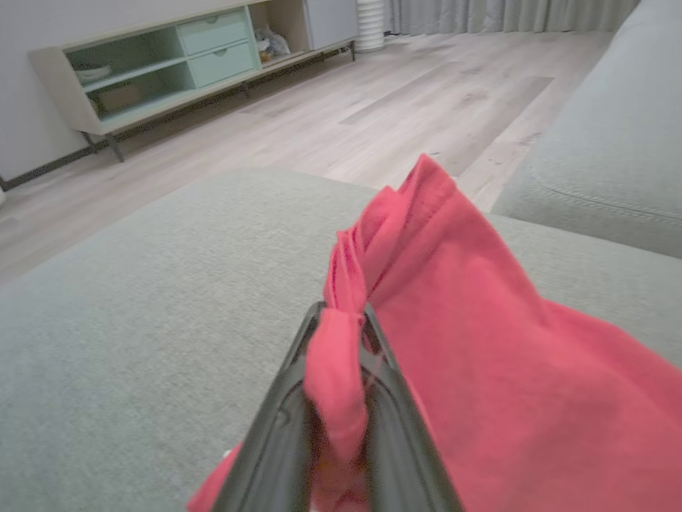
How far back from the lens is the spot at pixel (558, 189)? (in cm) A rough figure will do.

39 cm

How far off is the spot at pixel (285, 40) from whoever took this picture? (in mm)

2440 mm

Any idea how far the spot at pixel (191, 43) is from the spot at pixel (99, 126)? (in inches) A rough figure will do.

24 in

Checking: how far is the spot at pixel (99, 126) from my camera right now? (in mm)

1599 mm

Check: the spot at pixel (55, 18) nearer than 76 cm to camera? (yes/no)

No

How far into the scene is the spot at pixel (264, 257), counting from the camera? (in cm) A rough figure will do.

28 cm

